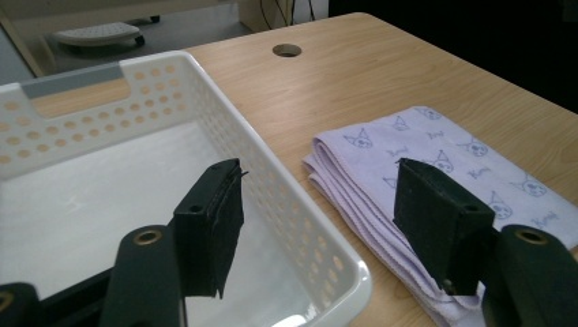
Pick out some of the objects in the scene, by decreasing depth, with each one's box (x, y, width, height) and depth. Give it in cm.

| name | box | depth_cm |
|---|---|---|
| white plastic basket | [0, 52, 371, 275] | 27.5 |
| folded lavender towel | [304, 106, 274, 220] | 26.8 |

